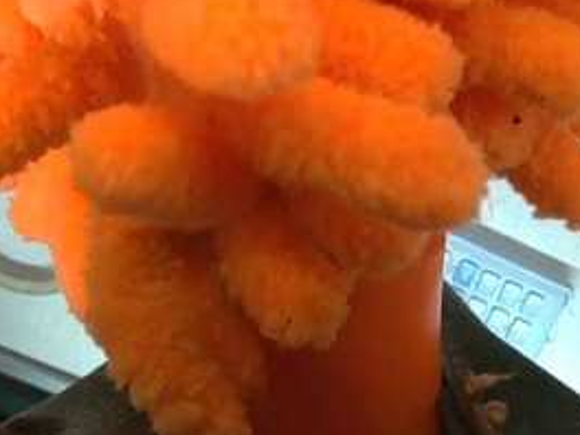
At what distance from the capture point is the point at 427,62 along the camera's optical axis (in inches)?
2.79

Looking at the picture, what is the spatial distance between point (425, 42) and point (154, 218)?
0.090 feet

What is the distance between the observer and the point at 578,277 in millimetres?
382

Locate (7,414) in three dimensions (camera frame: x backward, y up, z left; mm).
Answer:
(-434, -95, 136)

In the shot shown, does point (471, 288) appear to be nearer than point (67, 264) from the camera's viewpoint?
No

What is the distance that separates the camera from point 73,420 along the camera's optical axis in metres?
0.09

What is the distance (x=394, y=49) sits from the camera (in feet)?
0.23

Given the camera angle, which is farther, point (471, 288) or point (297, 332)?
point (471, 288)

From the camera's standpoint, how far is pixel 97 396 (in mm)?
93

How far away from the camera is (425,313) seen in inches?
3.76

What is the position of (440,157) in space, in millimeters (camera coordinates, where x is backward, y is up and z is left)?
(-69, 5, -12)

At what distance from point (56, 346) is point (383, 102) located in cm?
39.0

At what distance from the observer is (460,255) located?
376mm

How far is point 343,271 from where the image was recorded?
79 mm

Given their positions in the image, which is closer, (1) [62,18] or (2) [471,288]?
(1) [62,18]

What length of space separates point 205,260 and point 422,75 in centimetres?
2.8

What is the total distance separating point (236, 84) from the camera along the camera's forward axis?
0.223 ft

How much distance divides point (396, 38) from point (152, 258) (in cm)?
3.0

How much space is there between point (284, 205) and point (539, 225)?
0.32m

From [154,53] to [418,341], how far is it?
0.147 ft

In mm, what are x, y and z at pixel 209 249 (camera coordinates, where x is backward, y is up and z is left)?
(-84, -3, 7)
